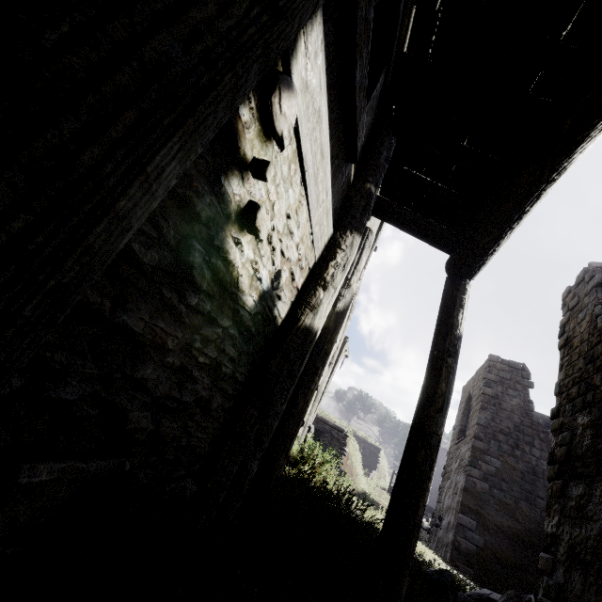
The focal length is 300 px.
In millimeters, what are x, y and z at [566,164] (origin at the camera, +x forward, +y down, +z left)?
(3127, -1422, -2761)

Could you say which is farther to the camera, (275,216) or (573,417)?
(573,417)

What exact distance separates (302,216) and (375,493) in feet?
85.4

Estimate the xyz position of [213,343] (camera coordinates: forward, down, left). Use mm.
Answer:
(1838, 261, 537)

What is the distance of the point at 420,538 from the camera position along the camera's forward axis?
18.3 meters

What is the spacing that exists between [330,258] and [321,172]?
1.01 metres

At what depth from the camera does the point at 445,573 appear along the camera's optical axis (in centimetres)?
495

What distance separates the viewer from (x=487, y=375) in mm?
16469

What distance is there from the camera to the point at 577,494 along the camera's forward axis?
6820 millimetres

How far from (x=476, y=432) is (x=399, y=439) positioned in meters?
60.2

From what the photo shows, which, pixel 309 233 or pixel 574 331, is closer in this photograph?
pixel 309 233

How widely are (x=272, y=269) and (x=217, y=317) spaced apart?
2.11 feet

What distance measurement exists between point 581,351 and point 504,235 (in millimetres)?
7150

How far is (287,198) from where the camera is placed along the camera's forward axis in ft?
6.95

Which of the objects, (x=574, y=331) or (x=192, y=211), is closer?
(x=192, y=211)

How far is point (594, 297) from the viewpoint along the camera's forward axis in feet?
28.7

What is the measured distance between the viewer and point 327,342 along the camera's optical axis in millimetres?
5078

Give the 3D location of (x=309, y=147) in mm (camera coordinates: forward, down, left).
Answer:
(2066, -1056, -61)

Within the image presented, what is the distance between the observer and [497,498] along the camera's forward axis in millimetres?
13594

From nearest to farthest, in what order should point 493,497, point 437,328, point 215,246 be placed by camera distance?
point 215,246
point 437,328
point 493,497

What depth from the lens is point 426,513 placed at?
26.5 metres

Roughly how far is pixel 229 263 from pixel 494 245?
425cm

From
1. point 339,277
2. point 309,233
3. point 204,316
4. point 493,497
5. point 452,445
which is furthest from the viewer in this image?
point 452,445
